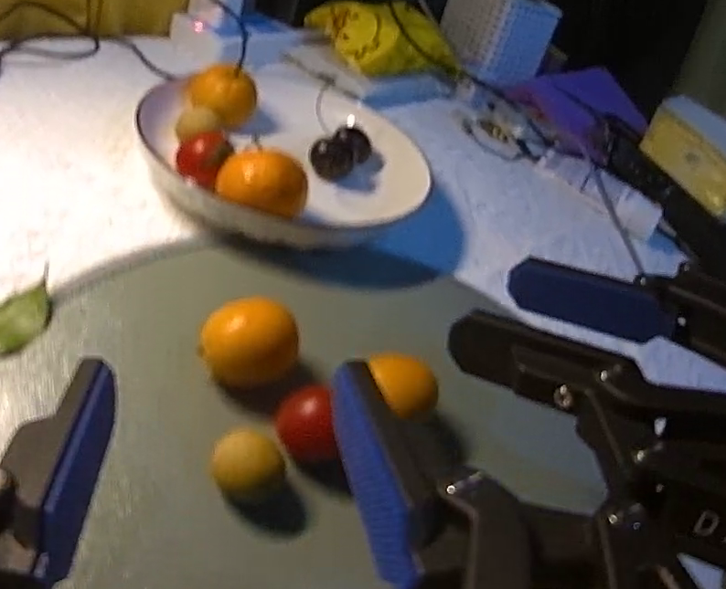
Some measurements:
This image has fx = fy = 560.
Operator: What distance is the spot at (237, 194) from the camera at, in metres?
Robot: The range from the camera to the spot at (237, 194) is 0.246 meters.
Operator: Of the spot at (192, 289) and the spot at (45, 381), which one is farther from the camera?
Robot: Of the two, the spot at (45, 381) and the spot at (192, 289), the farther is the spot at (192, 289).
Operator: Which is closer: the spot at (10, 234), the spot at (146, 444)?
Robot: For the spot at (10, 234) versus the spot at (146, 444), closer to the camera is the spot at (146, 444).
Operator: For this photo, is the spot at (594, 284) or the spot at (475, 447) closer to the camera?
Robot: The spot at (594, 284) and the spot at (475, 447) differ in depth, and the closer of them is the spot at (594, 284).
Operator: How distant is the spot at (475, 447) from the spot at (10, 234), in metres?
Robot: Taking depth into account, the spot at (10, 234) and the spot at (475, 447) are 0.228 meters apart.
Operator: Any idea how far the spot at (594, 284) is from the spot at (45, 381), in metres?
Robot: The distance of the spot at (594, 284) from the spot at (45, 381) is about 0.190 meters.
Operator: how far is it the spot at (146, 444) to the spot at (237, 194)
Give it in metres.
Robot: As the crow flies, the spot at (146, 444) to the spot at (237, 194) is 0.120 meters.
